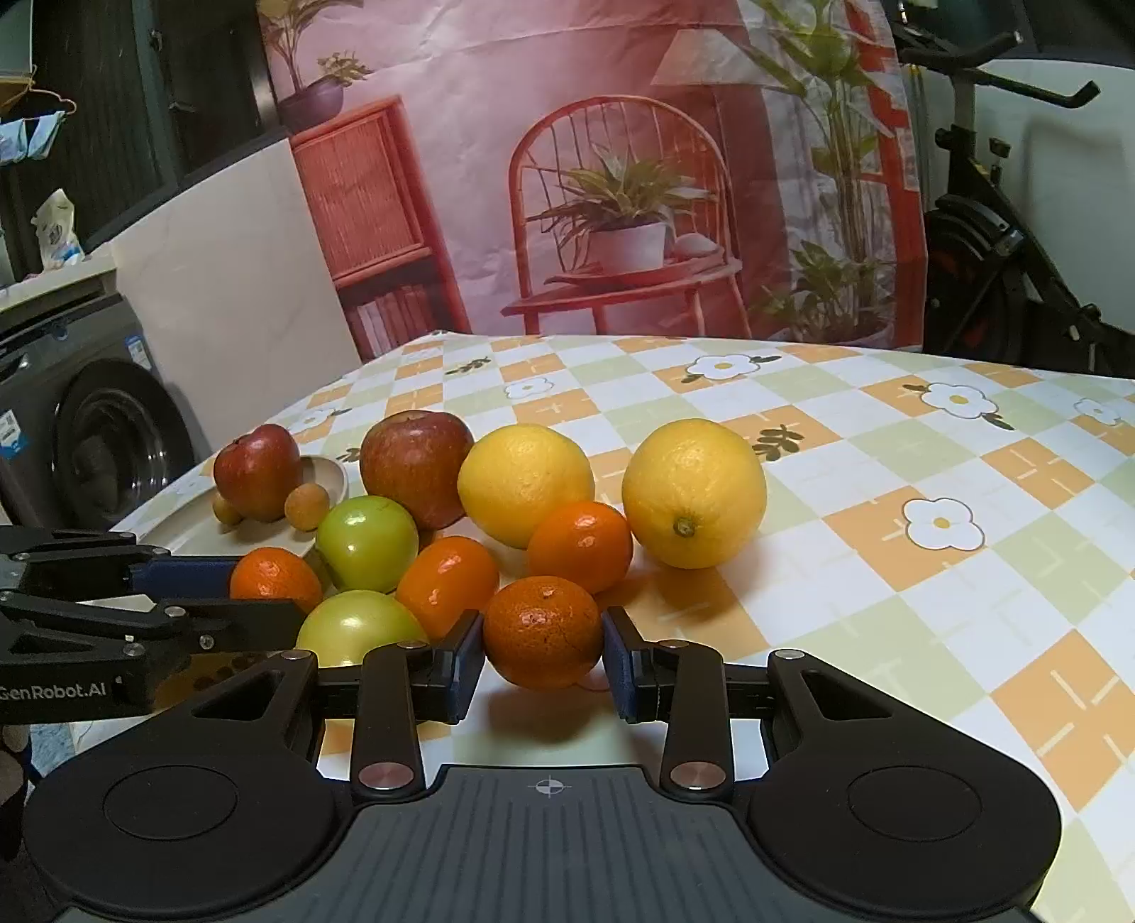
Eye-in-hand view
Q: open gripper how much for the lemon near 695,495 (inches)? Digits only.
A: 2
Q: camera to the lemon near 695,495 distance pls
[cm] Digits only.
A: 17
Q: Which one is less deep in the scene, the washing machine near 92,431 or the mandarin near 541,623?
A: mandarin
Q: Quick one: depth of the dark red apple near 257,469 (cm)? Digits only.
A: 29
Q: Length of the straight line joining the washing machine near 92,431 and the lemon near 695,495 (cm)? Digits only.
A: 134
